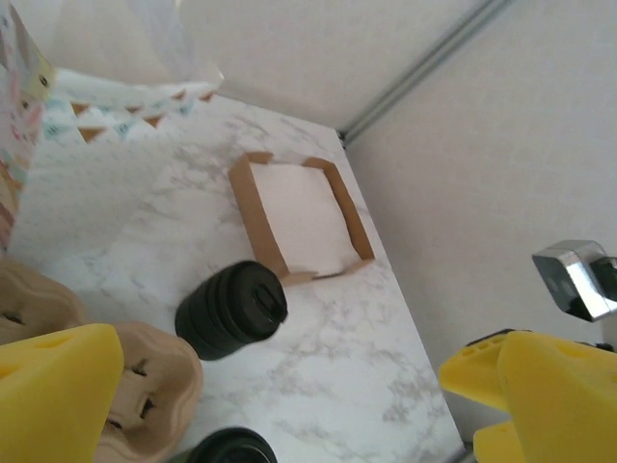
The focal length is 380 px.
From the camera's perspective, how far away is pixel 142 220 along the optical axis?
0.48 m

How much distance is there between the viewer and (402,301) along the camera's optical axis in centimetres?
75.0

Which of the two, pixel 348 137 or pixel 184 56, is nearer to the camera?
pixel 184 56

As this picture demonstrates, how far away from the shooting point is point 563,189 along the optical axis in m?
0.63

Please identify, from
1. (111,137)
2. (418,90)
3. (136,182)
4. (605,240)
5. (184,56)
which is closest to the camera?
(111,137)

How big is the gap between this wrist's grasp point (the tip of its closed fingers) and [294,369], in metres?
0.45

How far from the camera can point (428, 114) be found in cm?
81.2

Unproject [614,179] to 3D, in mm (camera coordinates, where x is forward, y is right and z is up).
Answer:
(577, 475, 77)

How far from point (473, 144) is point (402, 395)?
48.9 cm

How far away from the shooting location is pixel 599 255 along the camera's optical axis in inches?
8.01

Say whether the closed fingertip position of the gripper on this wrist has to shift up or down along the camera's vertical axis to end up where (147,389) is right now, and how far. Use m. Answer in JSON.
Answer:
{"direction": "down", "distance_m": 0.118}

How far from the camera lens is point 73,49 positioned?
368 millimetres

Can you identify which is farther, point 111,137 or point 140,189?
point 140,189

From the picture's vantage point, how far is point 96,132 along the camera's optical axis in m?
0.24

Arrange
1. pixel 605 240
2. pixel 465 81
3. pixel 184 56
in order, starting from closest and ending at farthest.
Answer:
pixel 184 56, pixel 605 240, pixel 465 81

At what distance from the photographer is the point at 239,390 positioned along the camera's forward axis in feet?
1.49

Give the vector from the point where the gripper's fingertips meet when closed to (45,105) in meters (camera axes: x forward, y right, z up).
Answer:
(0.110, -0.144, 0.098)

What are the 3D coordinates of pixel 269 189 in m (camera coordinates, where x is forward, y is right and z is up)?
(0.602, -0.060, 0.064)

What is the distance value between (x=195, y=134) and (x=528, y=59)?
23.55 inches

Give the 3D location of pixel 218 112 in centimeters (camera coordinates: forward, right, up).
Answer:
(66.7, -15.7, 20.8)

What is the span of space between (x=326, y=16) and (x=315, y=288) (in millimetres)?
455

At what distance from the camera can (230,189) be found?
59.9 centimetres

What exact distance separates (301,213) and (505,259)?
389mm

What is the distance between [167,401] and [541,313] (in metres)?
0.61

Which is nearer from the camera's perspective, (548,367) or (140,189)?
(548,367)

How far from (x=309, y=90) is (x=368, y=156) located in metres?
0.23

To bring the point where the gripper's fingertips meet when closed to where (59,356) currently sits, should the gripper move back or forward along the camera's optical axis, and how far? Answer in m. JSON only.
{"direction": "back", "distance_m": 0.021}
